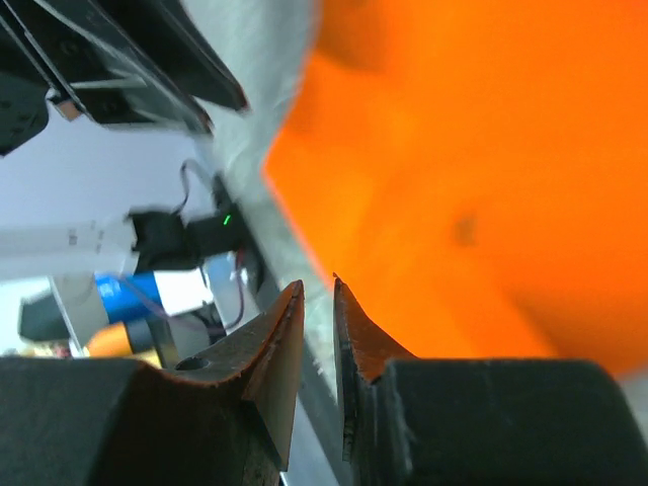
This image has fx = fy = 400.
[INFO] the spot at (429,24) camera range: 157 mm
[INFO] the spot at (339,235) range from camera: 252 mm
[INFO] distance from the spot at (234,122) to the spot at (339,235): 293 mm
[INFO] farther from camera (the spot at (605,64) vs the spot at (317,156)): the spot at (317,156)
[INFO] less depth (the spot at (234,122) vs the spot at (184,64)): the spot at (184,64)
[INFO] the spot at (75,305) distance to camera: 979 mm
